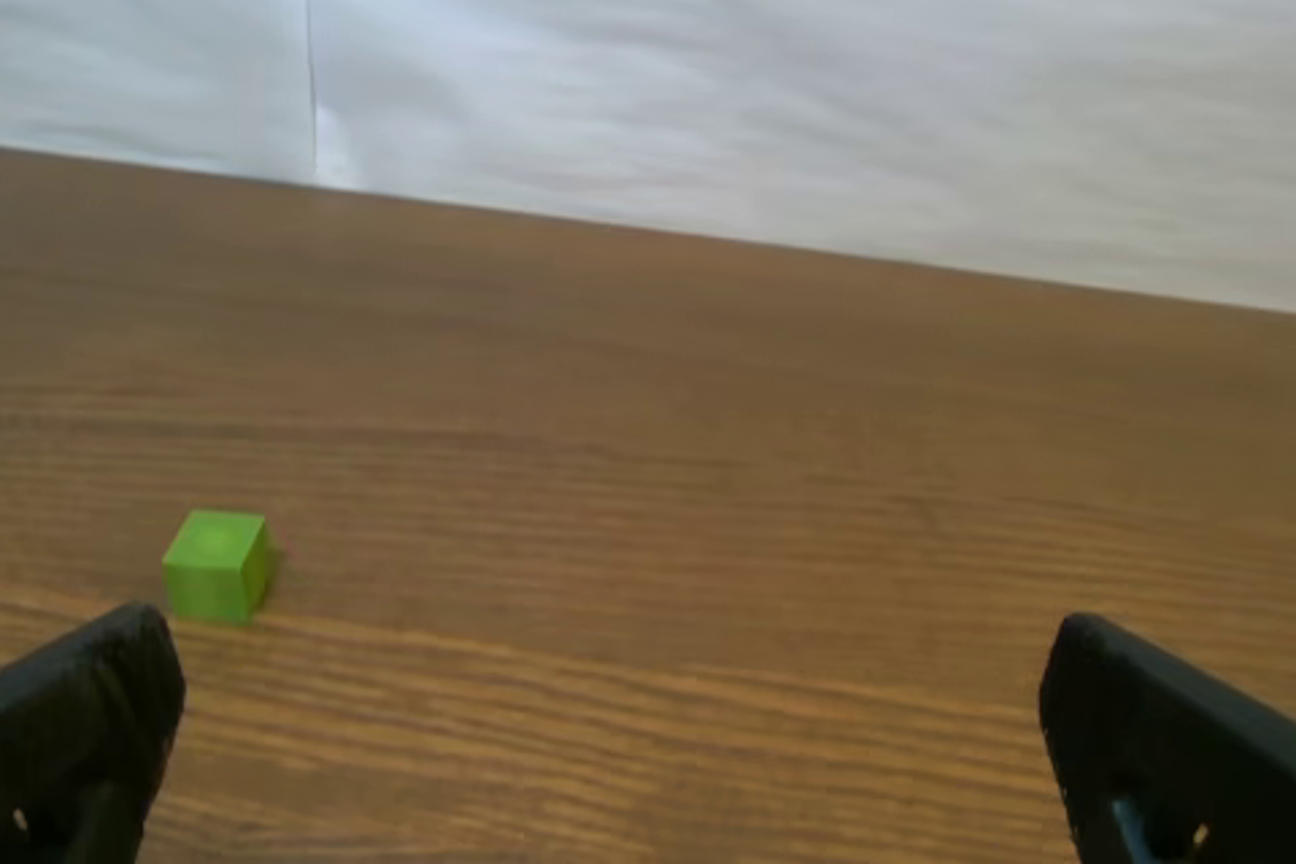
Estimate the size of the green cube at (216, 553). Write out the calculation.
Physical size ~ 3.8 cm
Edge pixels: (216, 511), (216, 619)
Size in pixels = 619 - 511 = 108 px
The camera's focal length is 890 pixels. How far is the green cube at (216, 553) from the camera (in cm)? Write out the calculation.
Distance from the camera = focal length * physical size / size in pixels = 890 * 3.8 / 108 = 31.3 cm
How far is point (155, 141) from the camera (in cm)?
63.1
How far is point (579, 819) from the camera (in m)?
0.257
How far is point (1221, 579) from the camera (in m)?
0.379
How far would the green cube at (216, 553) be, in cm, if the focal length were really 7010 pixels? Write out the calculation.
Distance from the camera = focal length * physical size / size in pixels = 7010 * 3.8 / 108 = 246.6 cm
